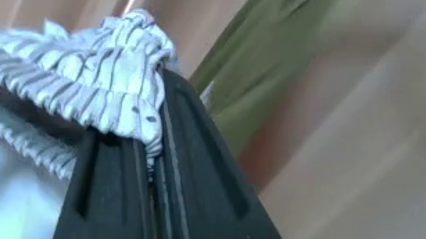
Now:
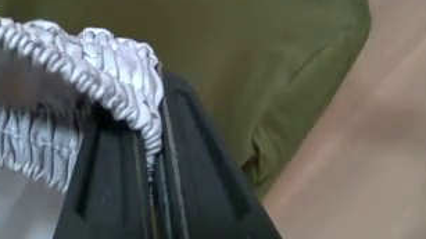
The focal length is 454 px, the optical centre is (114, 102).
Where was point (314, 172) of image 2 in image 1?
[384, 181]
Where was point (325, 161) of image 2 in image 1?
[396, 171]
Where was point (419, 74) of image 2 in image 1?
out of view
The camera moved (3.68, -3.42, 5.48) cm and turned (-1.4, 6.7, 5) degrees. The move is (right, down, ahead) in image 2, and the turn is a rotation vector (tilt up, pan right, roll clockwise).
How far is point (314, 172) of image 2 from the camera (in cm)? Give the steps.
Same point in image 1: (384, 181)
Lens distortion: small
With the camera's turn undone = (384, 181) rotated by (1.4, -6.7, -5) degrees = (321, 145)
Shift in y = 145 - 172 = -27 px
Pixels from centre = 145 - 102 = 43 px
Depth = (focal length · move down - pixels from centre · move ahead) / shift = (454 · (-3.42) - 43 · 5.48) / (-27) = (-1552.68 - 235.64) / (-27) = -1788.32 / (-27) = 66.2 cm
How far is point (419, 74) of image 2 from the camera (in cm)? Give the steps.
Same point in image 1: out of view, so can't triangulate
Estimated depth ≈ 54.6 cm
